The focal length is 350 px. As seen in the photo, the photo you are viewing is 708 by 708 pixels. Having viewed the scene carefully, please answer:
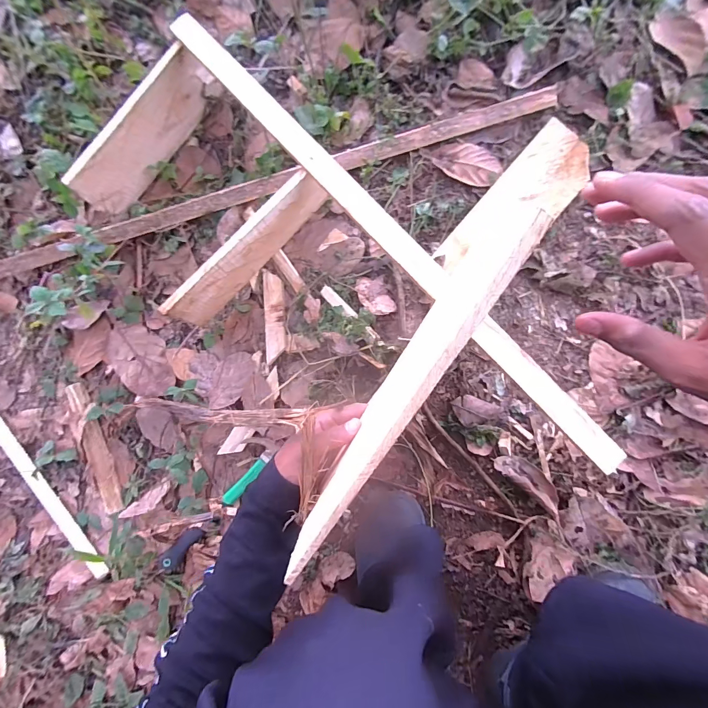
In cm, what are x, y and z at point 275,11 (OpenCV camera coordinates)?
(-14.7, -64.1, 66.1)

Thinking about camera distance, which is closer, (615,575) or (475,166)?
(615,575)

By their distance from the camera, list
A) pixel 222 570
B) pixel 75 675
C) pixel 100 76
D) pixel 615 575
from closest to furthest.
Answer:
pixel 222 570 < pixel 615 575 < pixel 75 675 < pixel 100 76

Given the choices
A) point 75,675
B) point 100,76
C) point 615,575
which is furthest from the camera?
point 100,76

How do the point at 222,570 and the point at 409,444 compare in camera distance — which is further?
the point at 409,444

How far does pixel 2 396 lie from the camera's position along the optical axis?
0.646 metres

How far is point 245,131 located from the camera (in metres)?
0.631

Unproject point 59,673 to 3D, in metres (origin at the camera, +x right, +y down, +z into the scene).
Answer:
(-0.460, 0.499, 0.551)

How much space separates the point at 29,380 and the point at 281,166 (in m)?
0.603

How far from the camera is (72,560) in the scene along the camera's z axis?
22.81 inches

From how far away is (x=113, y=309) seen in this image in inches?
24.39

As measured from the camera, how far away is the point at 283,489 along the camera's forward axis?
1.146 ft

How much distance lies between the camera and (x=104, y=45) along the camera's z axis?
25.33 inches

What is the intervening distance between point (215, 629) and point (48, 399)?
56.5 centimetres

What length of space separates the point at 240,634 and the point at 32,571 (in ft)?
1.698

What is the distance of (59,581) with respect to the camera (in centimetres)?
58.0

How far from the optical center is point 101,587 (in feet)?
1.891

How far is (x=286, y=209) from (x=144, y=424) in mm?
428

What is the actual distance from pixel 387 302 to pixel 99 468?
555 mm

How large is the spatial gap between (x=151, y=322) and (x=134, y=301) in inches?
1.94

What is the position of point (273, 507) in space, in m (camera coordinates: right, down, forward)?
(-0.079, 0.150, 0.347)

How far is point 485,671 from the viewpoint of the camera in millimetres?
507

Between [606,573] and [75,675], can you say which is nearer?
[606,573]
